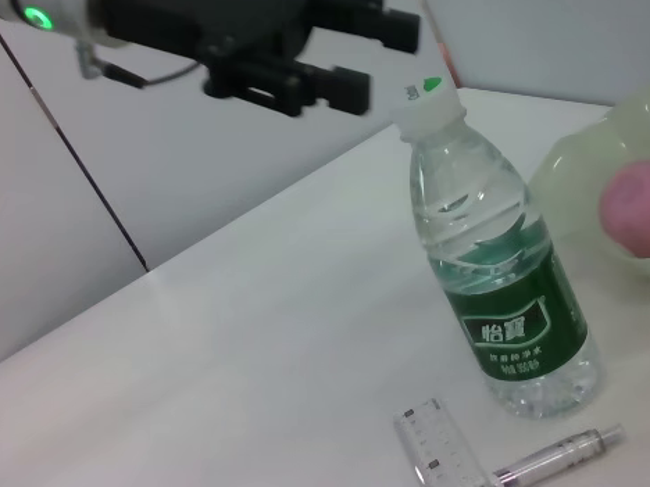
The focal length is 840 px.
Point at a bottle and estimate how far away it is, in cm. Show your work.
Location: (484, 233)
Edge pixels: (418, 83), (560, 412)
Size in the image = √((560 − 418)² + (412 − 83)²) = 358 px
Actual size ≈ 18.1 cm
Distance from the camera = focal length × actual size / size in the image = 840 × 18.1 / 358 = 42.5 cm
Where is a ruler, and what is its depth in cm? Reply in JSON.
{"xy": [436, 448], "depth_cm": 43.1}
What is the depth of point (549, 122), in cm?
76.8
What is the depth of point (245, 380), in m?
0.584
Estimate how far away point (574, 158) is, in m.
0.570
